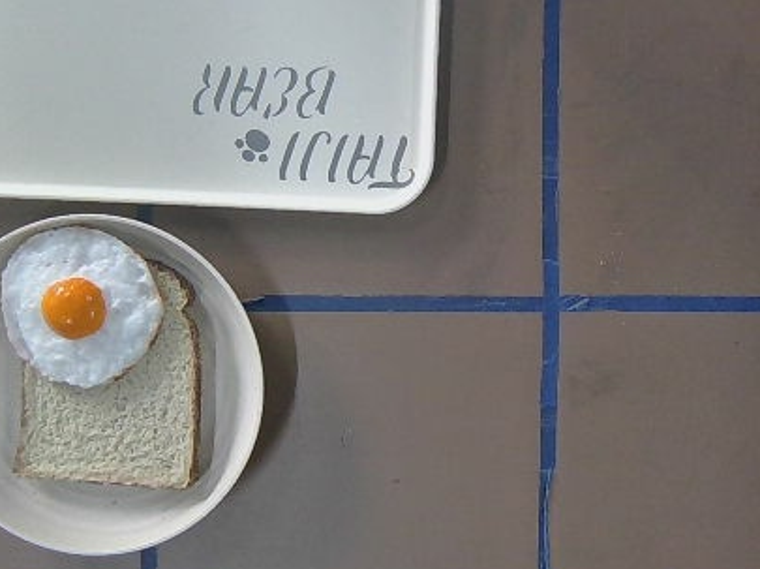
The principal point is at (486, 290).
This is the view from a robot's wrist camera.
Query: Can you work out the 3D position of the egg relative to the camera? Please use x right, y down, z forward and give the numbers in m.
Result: (-0.228, 0.006, 0.488)
